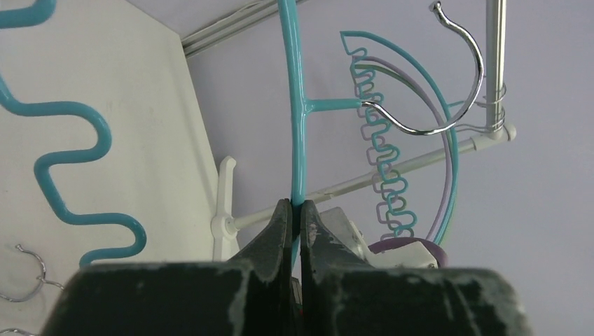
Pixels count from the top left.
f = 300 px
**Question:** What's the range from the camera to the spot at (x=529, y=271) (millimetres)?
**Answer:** 583 millimetres

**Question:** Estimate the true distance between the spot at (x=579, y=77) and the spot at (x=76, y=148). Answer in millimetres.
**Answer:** 848 millimetres

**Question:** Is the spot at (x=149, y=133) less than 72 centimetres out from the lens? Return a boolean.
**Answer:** True

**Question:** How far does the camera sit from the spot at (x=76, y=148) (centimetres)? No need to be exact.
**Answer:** 39 centimetres

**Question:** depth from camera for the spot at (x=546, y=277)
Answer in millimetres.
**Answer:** 576 millimetres

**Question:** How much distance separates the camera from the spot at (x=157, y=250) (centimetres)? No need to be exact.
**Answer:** 47 centimetres

